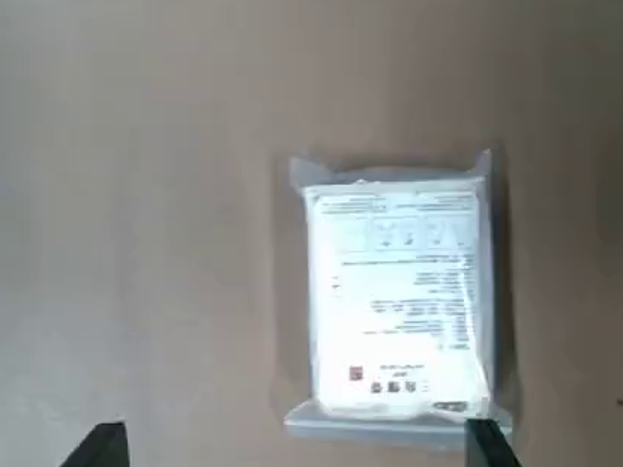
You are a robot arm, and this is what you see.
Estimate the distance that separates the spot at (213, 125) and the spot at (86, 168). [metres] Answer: I'd say 0.061 m.
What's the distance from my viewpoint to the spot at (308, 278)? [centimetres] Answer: Its depth is about 25.3 cm.
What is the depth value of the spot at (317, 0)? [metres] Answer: Depth: 0.246 m.
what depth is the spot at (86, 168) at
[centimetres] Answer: Depth: 26.0 cm.
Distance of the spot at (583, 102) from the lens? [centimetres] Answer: Around 23.7 cm.
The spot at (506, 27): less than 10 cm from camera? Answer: No.
